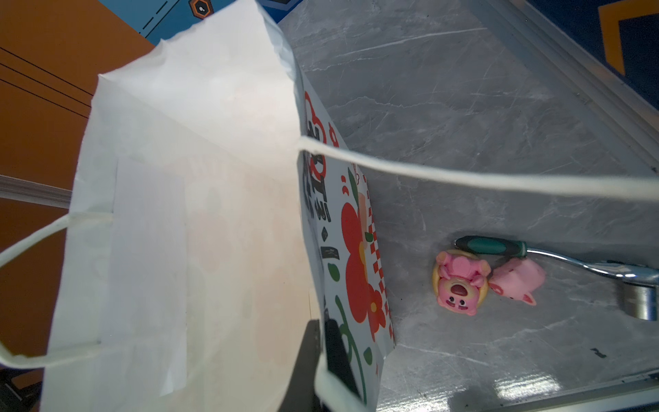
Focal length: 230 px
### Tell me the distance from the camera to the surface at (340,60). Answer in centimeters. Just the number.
42.2

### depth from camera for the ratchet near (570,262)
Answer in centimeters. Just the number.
21.5

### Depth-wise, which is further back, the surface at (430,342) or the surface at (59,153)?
surface at (59,153)

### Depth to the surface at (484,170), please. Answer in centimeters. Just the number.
27.8

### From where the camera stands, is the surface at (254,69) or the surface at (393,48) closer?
surface at (254,69)

